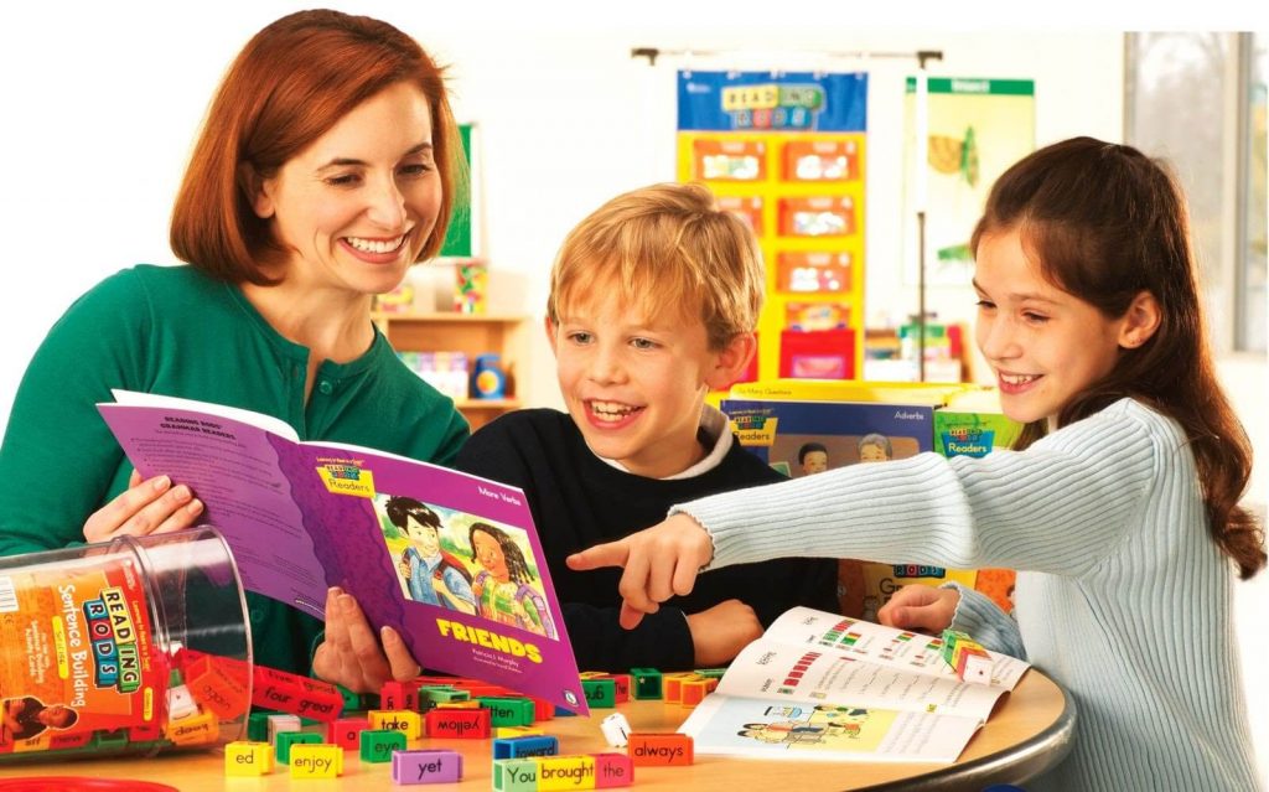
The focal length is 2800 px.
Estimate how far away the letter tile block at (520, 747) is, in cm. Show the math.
Endpoints: (491, 749), (558, 743)
Physical size ≈ 3.7 cm
Size in pixels = √((558 − 491)² + (749 − 743)²) = 67 px
Depth = focal length × physical size ÷ size in pixels = 2800 × 3.7 ÷ 67 = 154.6 cm
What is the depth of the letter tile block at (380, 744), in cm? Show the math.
Endpoints: (359, 746), (407, 746)
Physical size ≈ 2.7 cm
Size in pixels = 407 − 359 = 48 px
Depth = focal length × physical size ÷ size in pixels = 2800 × 2.7 ÷ 48 = 157.5 cm
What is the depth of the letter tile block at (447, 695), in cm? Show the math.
Endpoints: (419, 697), (469, 692)
Physical size ≈ 3.1 cm
Size in pixels = √((469 − 419)² + (697 − 692)²) = 50 px
Depth = focal length × physical size ÷ size in pixels = 2800 × 3.1 ÷ 50 = 173.6 cm
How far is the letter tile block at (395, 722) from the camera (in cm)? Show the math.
Endpoints: (368, 724), (423, 724)
Physical size ≈ 3.2 cm
Size in pixels = 423 − 368 = 55 px
Depth = focal length × physical size ÷ size in pixels = 2800 × 3.2 ÷ 55 = 162.9 cm
